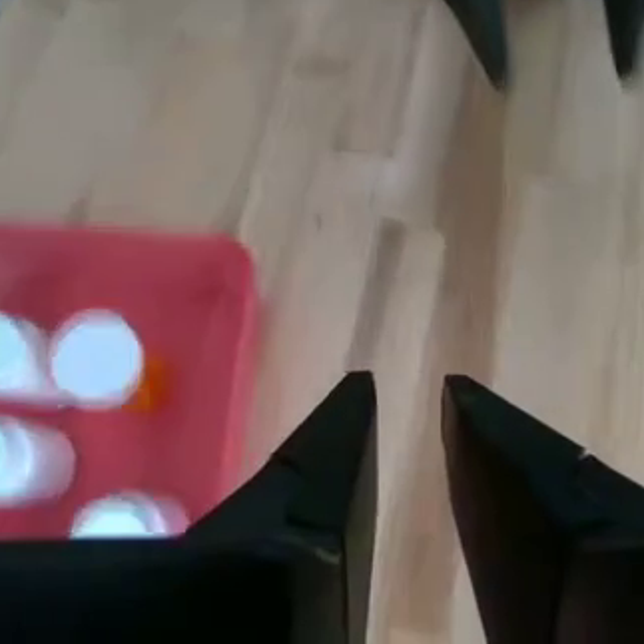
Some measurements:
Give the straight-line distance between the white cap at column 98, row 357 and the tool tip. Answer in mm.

It measures 259 mm.

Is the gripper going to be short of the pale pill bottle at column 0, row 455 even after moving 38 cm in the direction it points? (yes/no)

No

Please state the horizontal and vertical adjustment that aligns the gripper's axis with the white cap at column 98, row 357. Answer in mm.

The in-plane displacement from the gripper axis to the white cap at column 98, row 357 amounts to 141 mm to the left and 92 mm down.

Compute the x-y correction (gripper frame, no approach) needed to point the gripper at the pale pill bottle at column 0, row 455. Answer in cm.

It's 18.3 cm to the left and 13.0 cm down.

